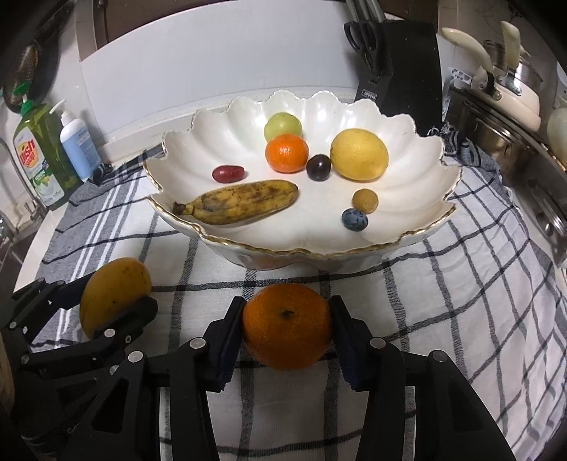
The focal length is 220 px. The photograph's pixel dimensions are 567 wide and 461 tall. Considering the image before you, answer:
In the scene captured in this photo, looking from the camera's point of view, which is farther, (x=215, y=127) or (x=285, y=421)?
(x=215, y=127)

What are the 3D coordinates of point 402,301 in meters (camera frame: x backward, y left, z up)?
(-0.143, -0.086, -0.043)

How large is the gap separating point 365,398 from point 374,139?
8.45 inches

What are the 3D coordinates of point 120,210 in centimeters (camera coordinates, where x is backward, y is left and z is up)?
(-22.1, 21.5, 4.3)

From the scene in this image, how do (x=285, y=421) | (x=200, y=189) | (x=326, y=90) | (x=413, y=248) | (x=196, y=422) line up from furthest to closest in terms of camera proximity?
1. (x=326, y=90)
2. (x=200, y=189)
3. (x=413, y=248)
4. (x=285, y=421)
5. (x=196, y=422)

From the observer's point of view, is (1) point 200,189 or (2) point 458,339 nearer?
(2) point 458,339

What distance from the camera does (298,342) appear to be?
86mm

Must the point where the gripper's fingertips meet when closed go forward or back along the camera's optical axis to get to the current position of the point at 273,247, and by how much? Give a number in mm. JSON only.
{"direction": "forward", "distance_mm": 37}

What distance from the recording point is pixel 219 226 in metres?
0.159

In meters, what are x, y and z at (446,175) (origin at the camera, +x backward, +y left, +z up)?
(-0.140, -0.133, 0.057)

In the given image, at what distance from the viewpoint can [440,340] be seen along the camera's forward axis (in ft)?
0.394

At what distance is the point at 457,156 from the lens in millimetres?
282

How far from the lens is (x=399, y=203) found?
0.182 meters

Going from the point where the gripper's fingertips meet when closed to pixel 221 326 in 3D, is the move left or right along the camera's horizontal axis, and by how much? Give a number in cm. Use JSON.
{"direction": "left", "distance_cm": 2.9}

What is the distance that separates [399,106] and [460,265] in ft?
0.826

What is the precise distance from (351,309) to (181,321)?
0.400 feet

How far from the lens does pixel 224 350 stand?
0.238 ft

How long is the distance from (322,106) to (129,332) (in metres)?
0.326

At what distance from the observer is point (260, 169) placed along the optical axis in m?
0.236

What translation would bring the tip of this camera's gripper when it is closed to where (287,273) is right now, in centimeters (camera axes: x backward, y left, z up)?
(-3.3, 0.0, 1.5)

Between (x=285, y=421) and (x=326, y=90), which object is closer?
(x=285, y=421)

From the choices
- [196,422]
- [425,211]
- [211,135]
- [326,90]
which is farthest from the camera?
[326,90]

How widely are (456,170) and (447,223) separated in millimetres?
81

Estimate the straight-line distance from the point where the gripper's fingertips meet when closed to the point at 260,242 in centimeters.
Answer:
5.9

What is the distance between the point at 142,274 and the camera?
12.4cm

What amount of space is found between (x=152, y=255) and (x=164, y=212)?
0.090 meters

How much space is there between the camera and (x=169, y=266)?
6.63 inches
